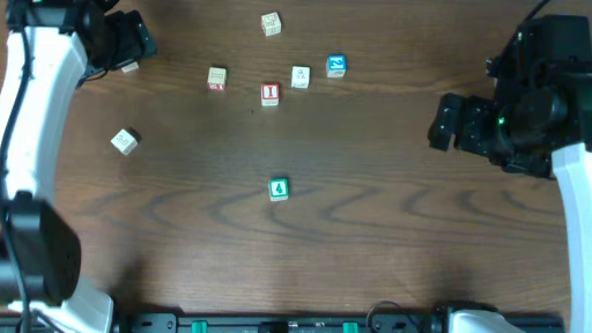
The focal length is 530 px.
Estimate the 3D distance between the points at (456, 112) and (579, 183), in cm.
20.8
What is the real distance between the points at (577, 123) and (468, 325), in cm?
32.5
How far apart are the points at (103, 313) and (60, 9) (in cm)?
37.8
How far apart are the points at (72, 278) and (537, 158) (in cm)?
51.3
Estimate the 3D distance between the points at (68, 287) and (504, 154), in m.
0.470
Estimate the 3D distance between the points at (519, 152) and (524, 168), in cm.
5.8
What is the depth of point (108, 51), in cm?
67.1
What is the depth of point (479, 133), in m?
0.599
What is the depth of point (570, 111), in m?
0.429
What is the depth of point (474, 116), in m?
0.602
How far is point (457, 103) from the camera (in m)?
0.624
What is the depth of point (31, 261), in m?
0.440
